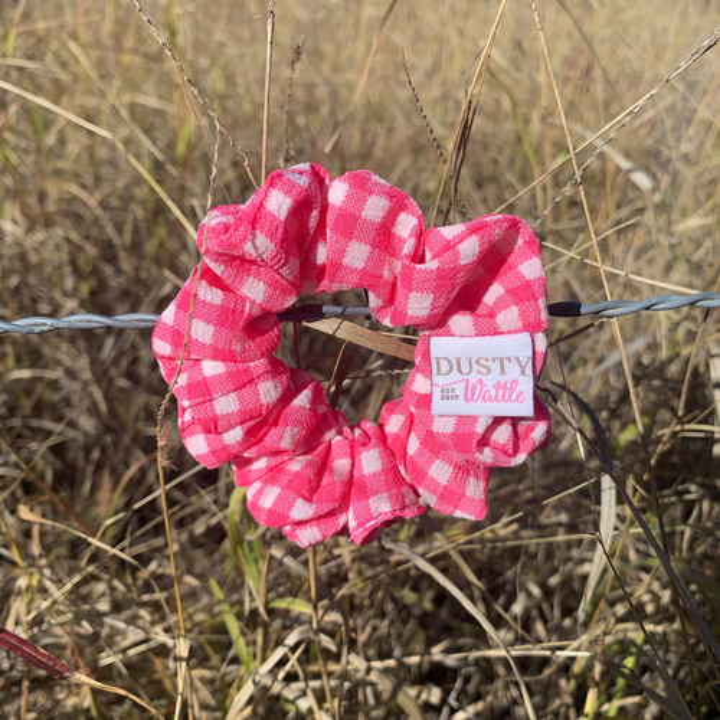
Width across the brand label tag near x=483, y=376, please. 2.9 cm
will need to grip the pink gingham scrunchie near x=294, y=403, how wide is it 11.5 cm
